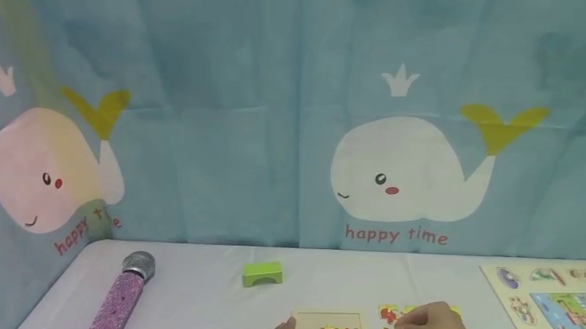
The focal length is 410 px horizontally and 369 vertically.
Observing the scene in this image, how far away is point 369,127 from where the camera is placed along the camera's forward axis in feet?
2.049

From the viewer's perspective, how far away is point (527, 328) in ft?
1.851

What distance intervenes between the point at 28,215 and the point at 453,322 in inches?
24.35

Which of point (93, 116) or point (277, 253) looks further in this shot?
point (277, 253)

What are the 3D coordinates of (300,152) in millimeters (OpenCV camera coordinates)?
(12, -20, 645)

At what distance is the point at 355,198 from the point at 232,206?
212 mm

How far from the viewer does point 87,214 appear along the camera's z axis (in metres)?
0.749

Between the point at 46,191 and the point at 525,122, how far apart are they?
0.727 meters

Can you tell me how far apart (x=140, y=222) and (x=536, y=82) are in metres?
0.669

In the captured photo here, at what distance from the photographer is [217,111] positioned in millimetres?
622

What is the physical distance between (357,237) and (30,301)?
526mm

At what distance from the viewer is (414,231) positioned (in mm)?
713

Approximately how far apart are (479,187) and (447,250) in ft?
0.503

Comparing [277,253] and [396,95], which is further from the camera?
[277,253]

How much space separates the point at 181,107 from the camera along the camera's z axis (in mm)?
625

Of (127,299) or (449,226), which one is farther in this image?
(449,226)

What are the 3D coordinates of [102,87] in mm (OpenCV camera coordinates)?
(-272, -121, 611)

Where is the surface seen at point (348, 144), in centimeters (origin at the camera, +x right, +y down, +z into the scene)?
(8.6, -3.4, 63.8)

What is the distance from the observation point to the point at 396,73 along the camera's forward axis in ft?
1.901

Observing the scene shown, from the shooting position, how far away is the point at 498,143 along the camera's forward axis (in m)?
0.618

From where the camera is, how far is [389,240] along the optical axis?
2.388 feet
